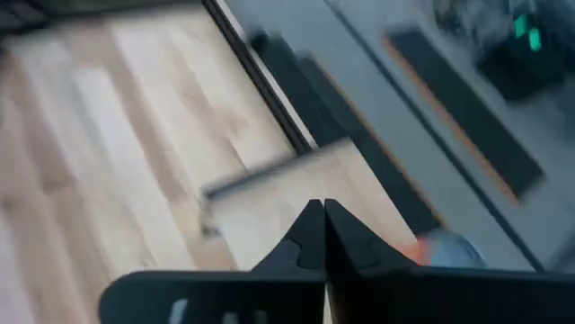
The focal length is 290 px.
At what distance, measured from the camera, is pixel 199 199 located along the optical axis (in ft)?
1.44

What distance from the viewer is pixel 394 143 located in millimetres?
1869

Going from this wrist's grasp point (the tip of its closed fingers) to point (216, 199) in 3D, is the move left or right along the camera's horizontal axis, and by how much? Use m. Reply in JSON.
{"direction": "left", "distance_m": 0.087}

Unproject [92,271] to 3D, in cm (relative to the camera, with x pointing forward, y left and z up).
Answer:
(36.3, 24.9, -13.4)

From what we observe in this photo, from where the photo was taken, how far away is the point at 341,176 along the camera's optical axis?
34.9cm

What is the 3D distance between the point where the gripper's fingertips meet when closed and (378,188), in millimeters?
267

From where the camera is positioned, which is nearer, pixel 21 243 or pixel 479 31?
pixel 21 243

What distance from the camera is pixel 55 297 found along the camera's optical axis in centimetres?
34.2

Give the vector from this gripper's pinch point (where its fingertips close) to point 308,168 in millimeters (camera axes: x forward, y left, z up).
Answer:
(233, -10, 13)

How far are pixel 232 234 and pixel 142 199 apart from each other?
204mm

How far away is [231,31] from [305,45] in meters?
1.59

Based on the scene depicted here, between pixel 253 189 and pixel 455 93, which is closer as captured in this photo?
pixel 253 189

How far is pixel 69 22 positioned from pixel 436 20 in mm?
2980

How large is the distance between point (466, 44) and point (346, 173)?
9.606 feet

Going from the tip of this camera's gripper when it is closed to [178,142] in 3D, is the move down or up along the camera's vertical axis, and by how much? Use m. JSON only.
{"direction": "up", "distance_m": 0.053}

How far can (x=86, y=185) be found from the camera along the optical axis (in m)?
0.40

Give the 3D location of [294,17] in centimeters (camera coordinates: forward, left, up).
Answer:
(214.2, -2.1, 107.9)

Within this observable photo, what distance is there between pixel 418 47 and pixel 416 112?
71.4 centimetres

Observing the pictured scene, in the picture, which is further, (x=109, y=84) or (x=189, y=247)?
(x=109, y=84)

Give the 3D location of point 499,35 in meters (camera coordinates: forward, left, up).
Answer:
(2.462, -1.771, 1.095)

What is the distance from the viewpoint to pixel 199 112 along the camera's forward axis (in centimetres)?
50.2

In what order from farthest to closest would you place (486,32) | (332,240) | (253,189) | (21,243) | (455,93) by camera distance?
1. (486,32)
2. (455,93)
3. (21,243)
4. (253,189)
5. (332,240)

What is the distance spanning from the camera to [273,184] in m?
0.32

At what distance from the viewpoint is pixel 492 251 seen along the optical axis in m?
1.69

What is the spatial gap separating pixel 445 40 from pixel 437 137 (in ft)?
3.72

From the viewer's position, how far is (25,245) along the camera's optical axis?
0.35 metres

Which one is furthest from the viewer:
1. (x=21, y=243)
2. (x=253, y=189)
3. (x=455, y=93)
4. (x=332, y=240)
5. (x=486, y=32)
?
(x=486, y=32)
